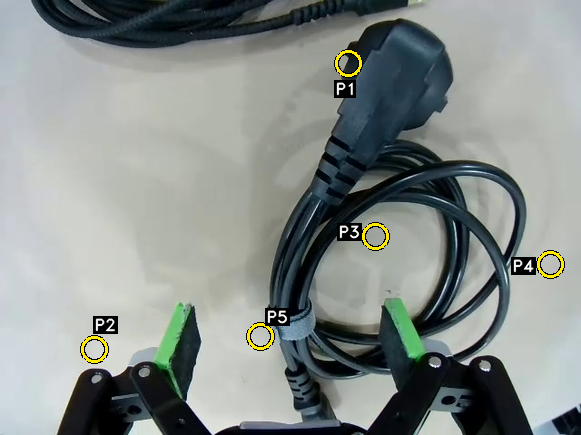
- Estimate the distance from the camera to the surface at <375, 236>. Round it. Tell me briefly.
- 14 cm, roughly.
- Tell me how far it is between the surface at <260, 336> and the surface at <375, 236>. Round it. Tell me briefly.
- About 8 cm, straight-line.
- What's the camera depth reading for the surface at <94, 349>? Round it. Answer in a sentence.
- The surface at <94, 349> sits about 17 cm away.
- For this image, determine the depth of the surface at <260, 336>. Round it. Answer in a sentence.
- I'd estimate 16 cm.
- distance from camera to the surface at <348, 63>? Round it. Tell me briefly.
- Looks like 9 cm.
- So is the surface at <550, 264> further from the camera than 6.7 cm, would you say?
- yes
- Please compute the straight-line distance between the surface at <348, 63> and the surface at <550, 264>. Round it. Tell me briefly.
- About 18 cm.
